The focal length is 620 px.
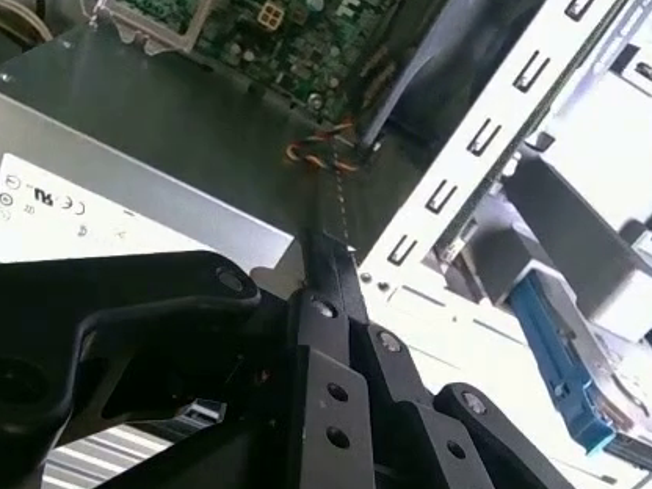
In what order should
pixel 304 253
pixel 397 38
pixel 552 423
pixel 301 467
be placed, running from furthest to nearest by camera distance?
pixel 552 423 > pixel 397 38 > pixel 304 253 > pixel 301 467

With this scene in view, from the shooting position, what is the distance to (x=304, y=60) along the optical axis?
33.1 cm

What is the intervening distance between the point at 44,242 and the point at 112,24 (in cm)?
13.3

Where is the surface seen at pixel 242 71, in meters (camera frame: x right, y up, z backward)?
(-0.045, 0.092, -0.334)

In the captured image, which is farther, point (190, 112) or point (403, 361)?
point (190, 112)

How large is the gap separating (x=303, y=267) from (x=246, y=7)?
0.719ft

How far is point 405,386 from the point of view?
110 millimetres

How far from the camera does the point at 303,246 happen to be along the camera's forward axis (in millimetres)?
149

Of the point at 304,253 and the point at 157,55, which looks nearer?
the point at 304,253

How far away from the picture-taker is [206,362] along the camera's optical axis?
0.107 meters

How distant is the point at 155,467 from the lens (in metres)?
0.072

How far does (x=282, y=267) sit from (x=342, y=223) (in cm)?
10.8

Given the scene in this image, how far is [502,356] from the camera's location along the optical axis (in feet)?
1.466

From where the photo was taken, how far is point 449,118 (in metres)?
0.197

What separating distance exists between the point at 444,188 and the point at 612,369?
182 mm

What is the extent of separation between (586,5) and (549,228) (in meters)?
0.172

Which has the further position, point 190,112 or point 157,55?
point 157,55

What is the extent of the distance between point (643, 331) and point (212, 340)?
217mm

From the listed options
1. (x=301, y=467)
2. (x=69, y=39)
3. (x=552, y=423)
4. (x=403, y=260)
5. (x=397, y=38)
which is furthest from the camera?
(x=552, y=423)

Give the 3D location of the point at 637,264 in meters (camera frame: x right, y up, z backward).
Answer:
(0.125, -0.008, -0.254)

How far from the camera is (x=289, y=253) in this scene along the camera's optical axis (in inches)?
5.95

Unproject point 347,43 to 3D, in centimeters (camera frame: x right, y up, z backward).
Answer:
(1.1, 10.4, -32.9)

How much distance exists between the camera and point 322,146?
29.9 centimetres
